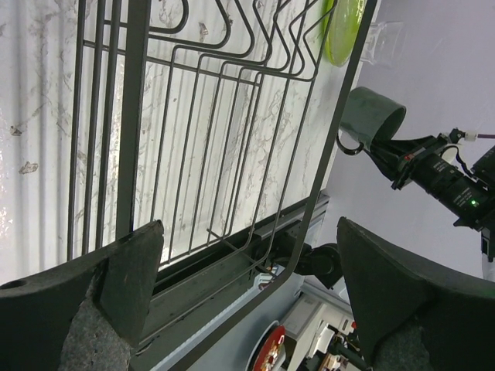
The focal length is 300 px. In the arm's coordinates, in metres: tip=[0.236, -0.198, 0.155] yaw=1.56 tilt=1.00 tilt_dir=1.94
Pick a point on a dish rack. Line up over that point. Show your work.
Dish rack: pixel (191, 154)
Where the gripper would land: (88, 154)
Error right in the picture ≈ 0.107 m
Error up in the picture ≈ -0.046 m
Picture right, in the arm's axes = (cos(yaw), sin(yaw)) = (cos(1.56), sin(1.56)) = (0.011, 1.000)
Picture up, in the arm's axes = (-sin(yaw), cos(yaw)) = (-1.000, 0.011)
Move = error right * picture right + error up * picture up = 0.107 * (0.011, 1.000) + (-0.046) * (-1.000, 0.011) = (0.047, 0.106) m
New position = tip + move = (0.236, -0.198) + (0.047, 0.106) = (0.283, -0.092) m
Distance to move = sqrt(0.047^2 + 0.106^2) = 0.116 m
Already lined up (within 0.02 m)? 0.116 >= 0.02, so no
